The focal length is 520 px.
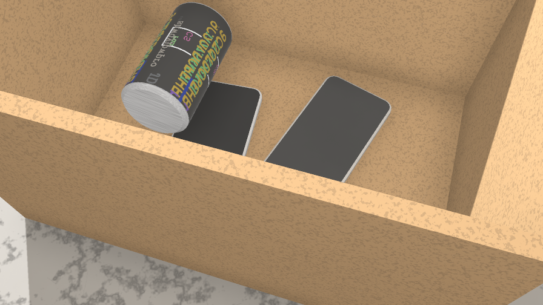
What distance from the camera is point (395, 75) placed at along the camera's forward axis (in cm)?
53.4

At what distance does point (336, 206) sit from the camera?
0.243 meters

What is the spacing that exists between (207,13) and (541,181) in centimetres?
35.2

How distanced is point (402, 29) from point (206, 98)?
20.2 centimetres

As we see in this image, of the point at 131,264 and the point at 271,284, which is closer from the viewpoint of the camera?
the point at 271,284

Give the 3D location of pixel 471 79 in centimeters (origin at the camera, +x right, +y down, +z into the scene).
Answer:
(19.4, -7.1, 50.4)

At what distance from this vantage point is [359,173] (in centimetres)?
49.0

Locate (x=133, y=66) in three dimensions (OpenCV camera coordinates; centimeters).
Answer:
(-14.9, -9.3, 55.9)

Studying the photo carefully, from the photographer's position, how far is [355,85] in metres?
0.540

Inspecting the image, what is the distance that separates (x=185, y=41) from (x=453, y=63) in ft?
0.828

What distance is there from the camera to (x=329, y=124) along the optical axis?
0.508 meters

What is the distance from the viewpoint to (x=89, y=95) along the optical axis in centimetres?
51.3

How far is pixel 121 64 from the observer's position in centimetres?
55.8

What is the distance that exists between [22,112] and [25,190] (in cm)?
14.4

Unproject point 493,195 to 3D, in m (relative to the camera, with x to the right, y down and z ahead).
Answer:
(0.140, 0.027, 0.326)

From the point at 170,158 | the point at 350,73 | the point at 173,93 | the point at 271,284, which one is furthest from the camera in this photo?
the point at 350,73

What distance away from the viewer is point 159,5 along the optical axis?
0.553m

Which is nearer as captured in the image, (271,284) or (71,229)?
(271,284)

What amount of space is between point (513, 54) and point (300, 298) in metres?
0.246

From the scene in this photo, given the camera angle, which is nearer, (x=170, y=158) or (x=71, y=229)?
(x=170, y=158)

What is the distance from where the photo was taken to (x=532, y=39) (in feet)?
1.091

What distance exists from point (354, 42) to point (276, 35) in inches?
3.23

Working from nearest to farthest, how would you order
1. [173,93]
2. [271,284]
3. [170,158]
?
[170,158] < [271,284] < [173,93]
